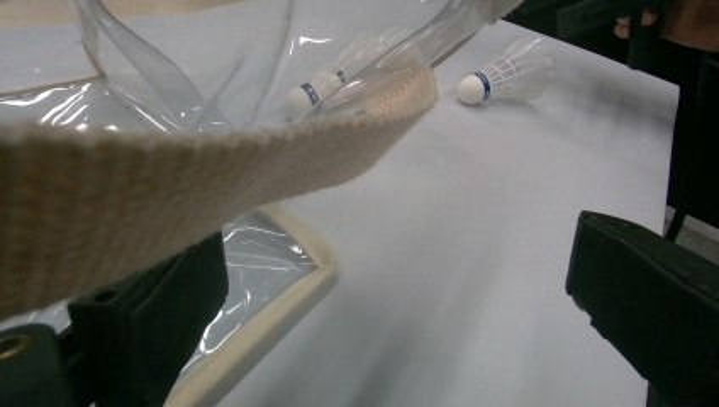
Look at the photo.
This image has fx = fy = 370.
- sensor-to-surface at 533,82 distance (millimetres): 347
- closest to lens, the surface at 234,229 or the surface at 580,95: surface at 234,229
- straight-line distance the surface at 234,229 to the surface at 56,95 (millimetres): 179
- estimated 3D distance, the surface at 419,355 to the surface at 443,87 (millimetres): 266
